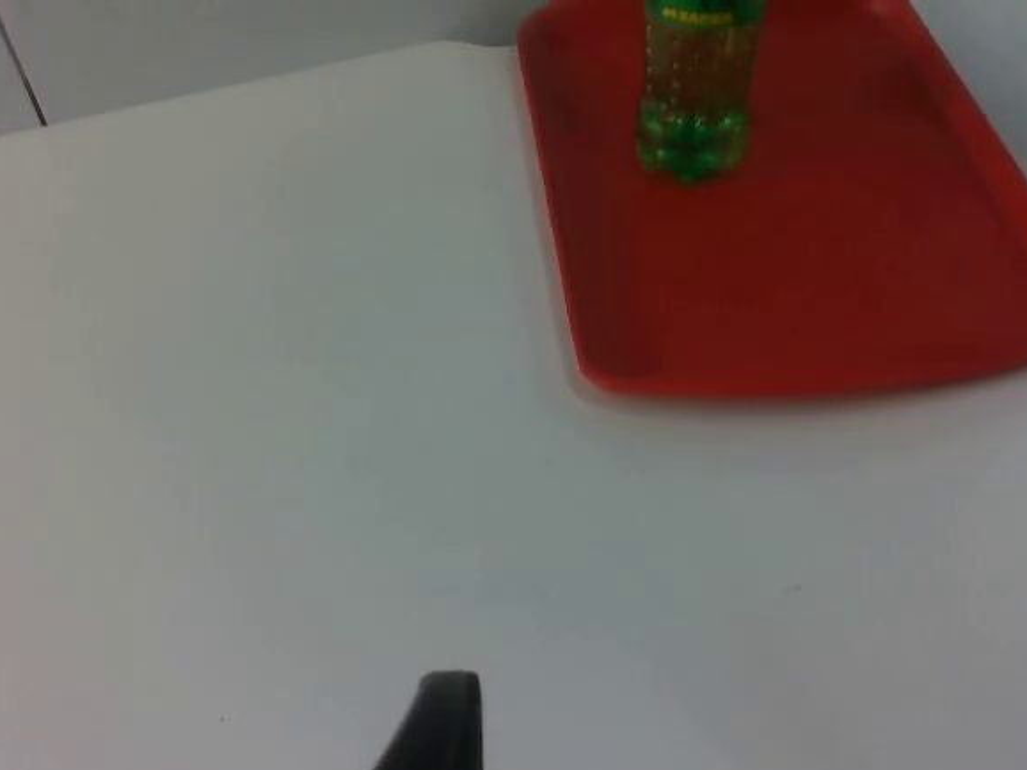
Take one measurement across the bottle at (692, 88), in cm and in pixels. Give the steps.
Physical span ~ 5.5 cm
Edge pixels: (646, 85), (748, 93)
Span in the image = sqrt((748 - 646)**2 + (93 - 85)**2) = 102 px
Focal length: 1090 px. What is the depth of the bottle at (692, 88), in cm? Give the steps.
Distance from the camera = focal length * physical span / span in the image = 1090 * 5.5 / 102 = 58.8 cm
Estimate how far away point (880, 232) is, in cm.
58.7
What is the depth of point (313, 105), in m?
0.703
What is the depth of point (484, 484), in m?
0.499
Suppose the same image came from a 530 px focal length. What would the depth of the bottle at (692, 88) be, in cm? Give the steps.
Distance from the camera = focal length * physical span / span in the image = 530 * 5.5 / 102 = 28.6 cm
